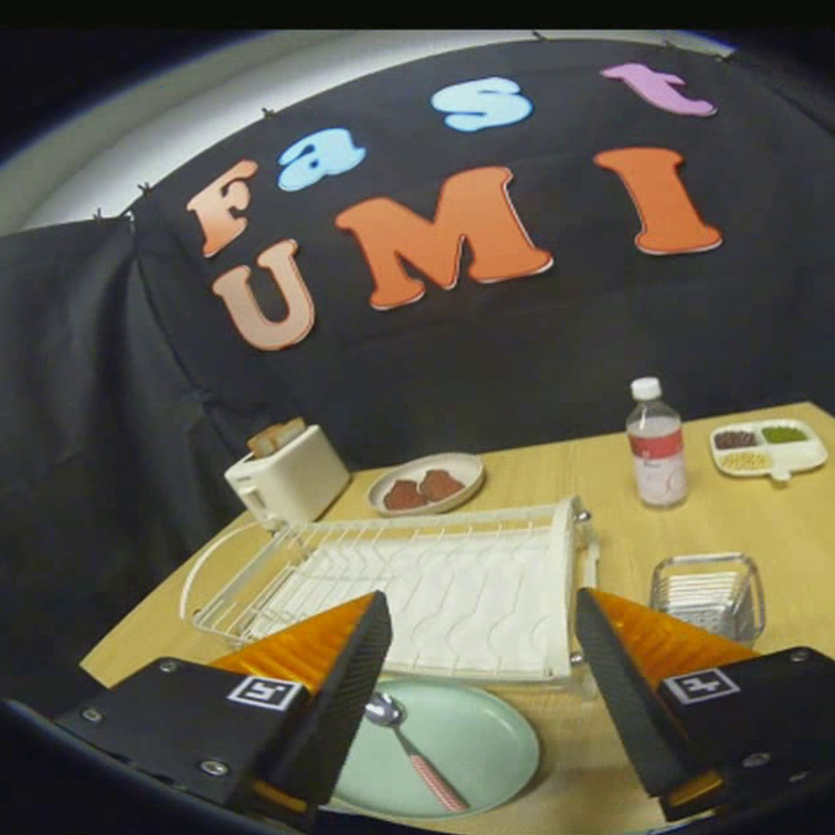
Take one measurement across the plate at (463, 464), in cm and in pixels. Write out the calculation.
Physical size ≈ 20.0 cm
Opposite edges: (367, 497), (485, 474)
Size in pixels = sqrt((485 - 367)^2 + (497 - 474)^2) = 120 px
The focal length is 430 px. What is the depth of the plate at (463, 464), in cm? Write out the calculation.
Distance = focal length * physical size / size in pixels = 430 * 20.0 / 120 = 71.7 cm
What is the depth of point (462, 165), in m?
0.609
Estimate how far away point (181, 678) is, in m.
0.067
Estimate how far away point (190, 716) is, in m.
0.055
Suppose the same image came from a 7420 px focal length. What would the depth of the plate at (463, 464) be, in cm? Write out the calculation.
Distance = focal length * physical size / size in pixels = 7420 * 20.0 / 120 = 1236.7 cm
